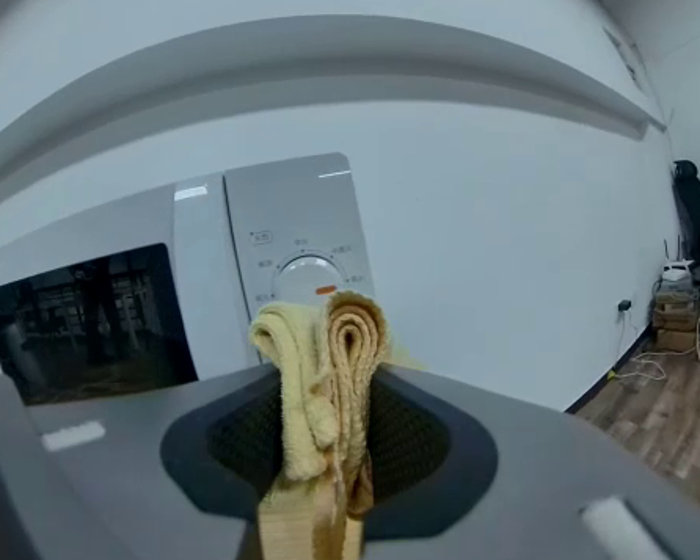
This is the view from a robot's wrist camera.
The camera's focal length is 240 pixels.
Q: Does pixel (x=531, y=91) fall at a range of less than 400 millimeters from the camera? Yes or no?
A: No.
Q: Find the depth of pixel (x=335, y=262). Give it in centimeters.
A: About 13.8 centimeters.
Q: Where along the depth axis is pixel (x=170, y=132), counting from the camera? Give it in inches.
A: About 18.1 inches.
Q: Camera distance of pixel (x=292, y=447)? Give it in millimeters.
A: About 90 millimeters.
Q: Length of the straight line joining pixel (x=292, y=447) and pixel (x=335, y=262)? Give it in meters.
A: About 0.096 meters.
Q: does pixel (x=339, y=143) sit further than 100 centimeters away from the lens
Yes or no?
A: No.
